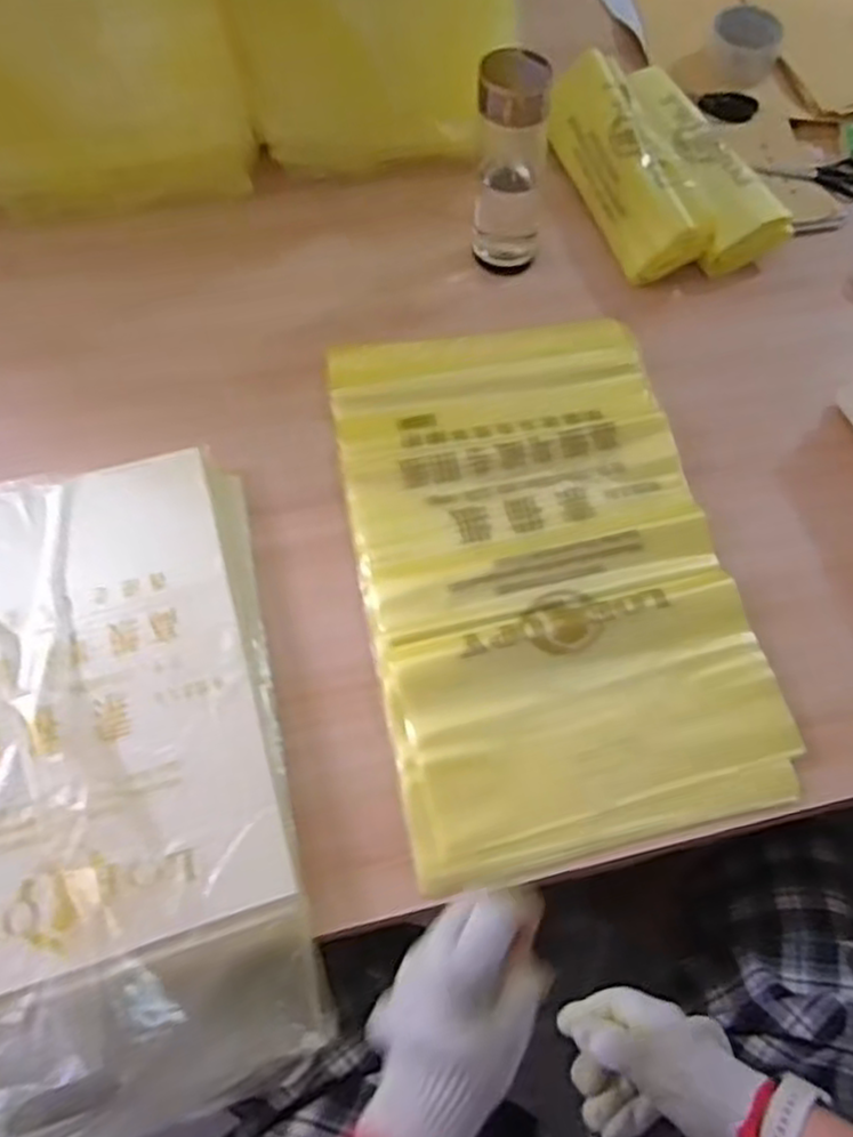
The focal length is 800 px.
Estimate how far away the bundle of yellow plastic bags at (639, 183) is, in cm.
85.9
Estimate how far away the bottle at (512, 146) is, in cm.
75.3
